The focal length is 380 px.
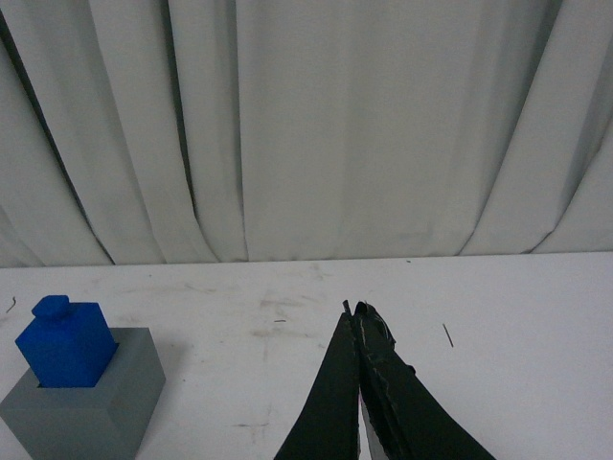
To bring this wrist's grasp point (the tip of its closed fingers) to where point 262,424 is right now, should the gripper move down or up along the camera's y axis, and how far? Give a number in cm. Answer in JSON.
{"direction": "down", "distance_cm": 16.6}

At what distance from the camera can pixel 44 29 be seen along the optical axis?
0.399 metres

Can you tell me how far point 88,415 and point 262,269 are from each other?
1.073 ft

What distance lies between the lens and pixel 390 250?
0.608 metres

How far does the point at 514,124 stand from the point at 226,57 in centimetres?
36.4

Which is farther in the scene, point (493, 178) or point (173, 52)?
point (493, 178)

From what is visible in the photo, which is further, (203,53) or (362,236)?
(362,236)

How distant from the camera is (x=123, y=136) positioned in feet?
1.552

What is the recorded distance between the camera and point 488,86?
450 millimetres

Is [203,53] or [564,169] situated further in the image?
[564,169]

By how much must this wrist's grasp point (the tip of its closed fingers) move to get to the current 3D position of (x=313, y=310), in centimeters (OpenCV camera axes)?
(0.1, 8.0, 42.1)

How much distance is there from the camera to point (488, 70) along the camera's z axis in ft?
1.440

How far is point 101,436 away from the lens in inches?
12.73

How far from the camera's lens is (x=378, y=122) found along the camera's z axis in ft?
1.533

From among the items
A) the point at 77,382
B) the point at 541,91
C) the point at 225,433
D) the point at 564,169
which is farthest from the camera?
the point at 564,169

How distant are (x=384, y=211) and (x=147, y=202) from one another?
33.2 centimetres

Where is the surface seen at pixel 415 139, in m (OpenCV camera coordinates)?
(0.137, -0.121, 0.483)

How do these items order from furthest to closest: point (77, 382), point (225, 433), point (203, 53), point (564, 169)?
1. point (564, 169)
2. point (203, 53)
3. point (225, 433)
4. point (77, 382)

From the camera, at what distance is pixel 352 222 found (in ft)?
1.857

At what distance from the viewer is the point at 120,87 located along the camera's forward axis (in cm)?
42.2

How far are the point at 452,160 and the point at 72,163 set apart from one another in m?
0.495

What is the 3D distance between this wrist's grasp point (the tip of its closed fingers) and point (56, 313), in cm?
28.6

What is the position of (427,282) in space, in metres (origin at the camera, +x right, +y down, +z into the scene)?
(0.180, 0.071, 0.569)

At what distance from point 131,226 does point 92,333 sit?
0.878ft

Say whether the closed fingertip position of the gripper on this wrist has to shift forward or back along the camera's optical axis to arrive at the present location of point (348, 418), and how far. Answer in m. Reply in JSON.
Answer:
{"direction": "back", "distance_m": 0.036}

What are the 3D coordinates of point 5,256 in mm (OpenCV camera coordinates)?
(-474, 34, 594)

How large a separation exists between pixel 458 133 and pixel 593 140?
0.187m
